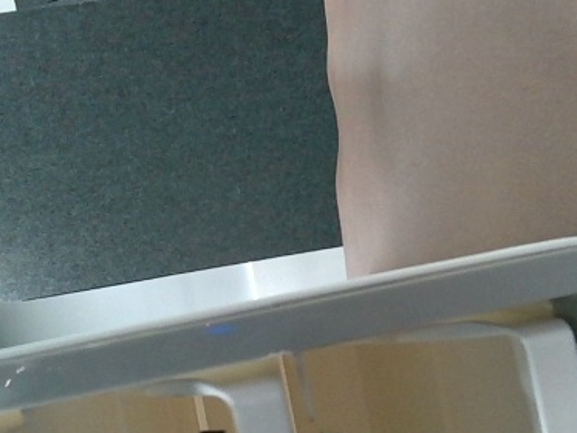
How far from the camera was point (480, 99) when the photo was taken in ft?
0.72

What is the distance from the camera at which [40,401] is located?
120 millimetres

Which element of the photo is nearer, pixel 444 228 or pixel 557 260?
pixel 557 260

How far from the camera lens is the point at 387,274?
0.416 ft

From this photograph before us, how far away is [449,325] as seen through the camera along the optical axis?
0.428ft

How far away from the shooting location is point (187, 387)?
0.403 feet

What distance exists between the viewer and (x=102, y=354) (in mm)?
120

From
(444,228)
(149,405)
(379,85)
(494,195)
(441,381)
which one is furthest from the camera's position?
(379,85)

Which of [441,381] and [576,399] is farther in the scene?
[441,381]

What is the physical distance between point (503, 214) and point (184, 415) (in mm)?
131

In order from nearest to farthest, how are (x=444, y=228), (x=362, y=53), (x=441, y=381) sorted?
(x=441, y=381)
(x=444, y=228)
(x=362, y=53)

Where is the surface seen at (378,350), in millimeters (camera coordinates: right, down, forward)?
(35, 53, 231)

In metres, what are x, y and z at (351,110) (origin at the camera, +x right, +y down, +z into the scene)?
(0.047, -0.077, 0.445)

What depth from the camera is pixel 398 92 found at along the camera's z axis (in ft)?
1.05

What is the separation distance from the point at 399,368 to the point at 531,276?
4.00 inches

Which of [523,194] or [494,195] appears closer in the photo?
[523,194]

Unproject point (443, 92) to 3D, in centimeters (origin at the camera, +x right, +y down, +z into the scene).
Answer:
(6.5, -5.2, 25.5)

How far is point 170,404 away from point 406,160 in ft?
0.69

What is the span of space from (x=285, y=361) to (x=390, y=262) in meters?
0.28

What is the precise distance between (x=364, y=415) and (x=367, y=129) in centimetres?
22.3

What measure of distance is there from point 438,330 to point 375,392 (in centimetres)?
11.4

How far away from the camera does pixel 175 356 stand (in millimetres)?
121

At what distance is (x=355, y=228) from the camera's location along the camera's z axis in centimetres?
51.0
